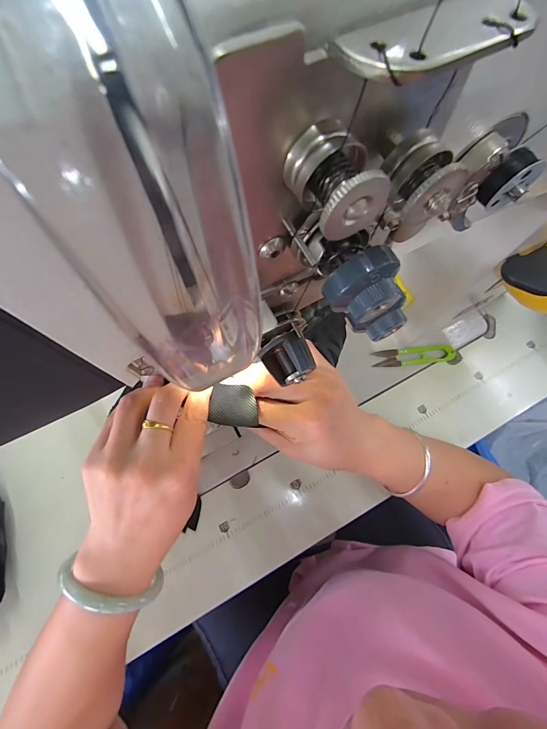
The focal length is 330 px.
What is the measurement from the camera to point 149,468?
19.4 cm

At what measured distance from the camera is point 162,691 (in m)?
0.591

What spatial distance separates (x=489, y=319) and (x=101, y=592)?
56.1 cm

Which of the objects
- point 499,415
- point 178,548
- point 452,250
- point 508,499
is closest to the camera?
point 508,499

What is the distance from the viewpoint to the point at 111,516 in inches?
8.01

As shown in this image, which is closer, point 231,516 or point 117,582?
point 117,582

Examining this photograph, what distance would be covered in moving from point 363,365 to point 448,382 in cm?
12.1

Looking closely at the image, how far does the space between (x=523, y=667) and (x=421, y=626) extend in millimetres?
64

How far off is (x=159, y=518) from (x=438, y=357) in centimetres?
42.7

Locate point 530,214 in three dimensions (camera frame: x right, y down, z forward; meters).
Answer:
(0.193, -0.113, 0.248)

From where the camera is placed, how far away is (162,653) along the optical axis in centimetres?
70.6

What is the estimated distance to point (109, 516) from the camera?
204 millimetres

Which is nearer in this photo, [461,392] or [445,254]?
[445,254]

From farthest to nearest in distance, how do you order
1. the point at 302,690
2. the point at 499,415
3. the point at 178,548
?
the point at 499,415, the point at 178,548, the point at 302,690

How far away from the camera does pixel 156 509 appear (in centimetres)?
20.0

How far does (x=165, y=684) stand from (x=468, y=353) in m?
0.791

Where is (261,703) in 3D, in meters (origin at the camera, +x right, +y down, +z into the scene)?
(-0.009, 0.255, 0.248)

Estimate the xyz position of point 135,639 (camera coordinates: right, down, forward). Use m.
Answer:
(-0.142, 0.283, 0.340)

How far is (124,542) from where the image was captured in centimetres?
20.6

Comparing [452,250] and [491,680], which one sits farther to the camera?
[452,250]

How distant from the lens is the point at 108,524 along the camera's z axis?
0.205 m

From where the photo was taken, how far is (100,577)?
20.8 cm

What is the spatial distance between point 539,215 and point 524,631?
0.280 m
